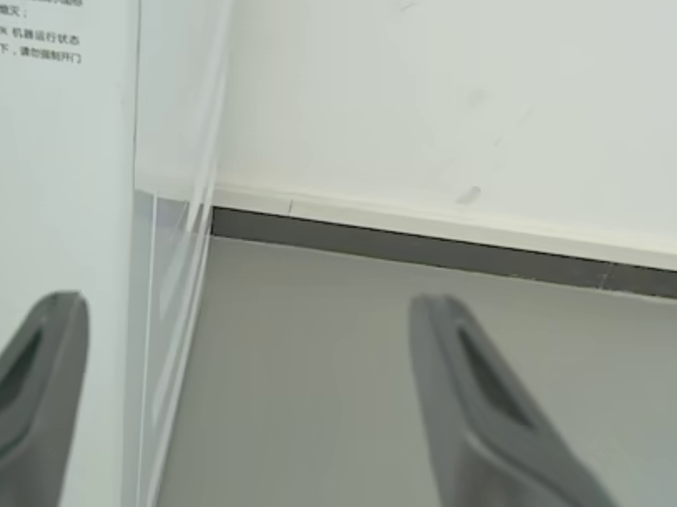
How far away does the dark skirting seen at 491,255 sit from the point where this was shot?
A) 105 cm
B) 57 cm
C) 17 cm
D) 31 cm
A) 105 cm
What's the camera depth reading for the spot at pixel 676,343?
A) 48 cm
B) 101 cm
B) 101 cm
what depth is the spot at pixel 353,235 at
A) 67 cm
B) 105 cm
B) 105 cm
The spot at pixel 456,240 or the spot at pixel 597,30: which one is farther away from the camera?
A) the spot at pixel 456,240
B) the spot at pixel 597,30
A) the spot at pixel 456,240
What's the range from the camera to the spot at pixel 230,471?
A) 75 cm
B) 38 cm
A) 75 cm
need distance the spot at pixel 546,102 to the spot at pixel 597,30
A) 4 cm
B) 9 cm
B) 9 cm
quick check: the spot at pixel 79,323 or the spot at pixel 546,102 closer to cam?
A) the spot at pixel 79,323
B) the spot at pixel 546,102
A) the spot at pixel 79,323
